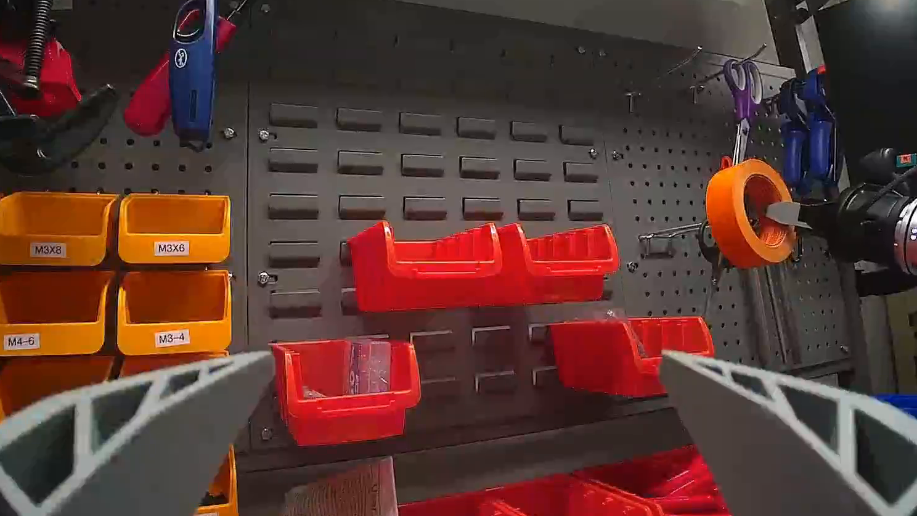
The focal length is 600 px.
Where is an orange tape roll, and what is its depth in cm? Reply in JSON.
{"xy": [752, 241], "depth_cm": 61.1}
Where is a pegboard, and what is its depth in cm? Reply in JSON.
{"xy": [424, 118], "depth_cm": 70.8}
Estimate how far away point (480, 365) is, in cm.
66.8
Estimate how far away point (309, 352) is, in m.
0.564
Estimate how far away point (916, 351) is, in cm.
110.5
